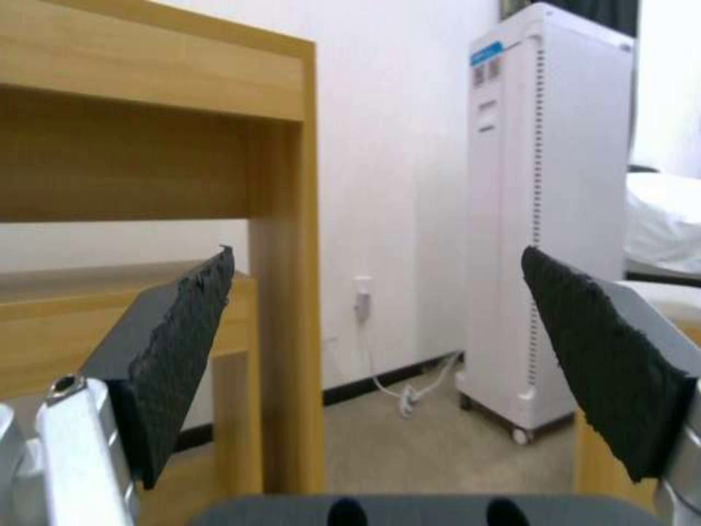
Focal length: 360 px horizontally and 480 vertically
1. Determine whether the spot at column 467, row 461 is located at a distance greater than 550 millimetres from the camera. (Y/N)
Y
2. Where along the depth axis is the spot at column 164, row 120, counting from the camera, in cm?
78.5 centimetres
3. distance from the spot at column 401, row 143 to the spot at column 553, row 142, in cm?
66.9 centimetres
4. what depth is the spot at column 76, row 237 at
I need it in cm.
105.0 centimetres
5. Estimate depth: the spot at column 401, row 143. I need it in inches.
64.8 inches
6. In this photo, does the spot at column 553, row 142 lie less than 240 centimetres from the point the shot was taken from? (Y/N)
Y
